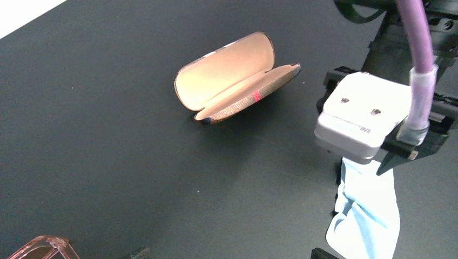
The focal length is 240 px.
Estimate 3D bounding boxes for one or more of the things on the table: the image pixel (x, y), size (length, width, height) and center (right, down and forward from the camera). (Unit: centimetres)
open glasses case: [219, 84]; [15.6, 9.2, 5.3]; [1.4, -6.2, 31.5] cm

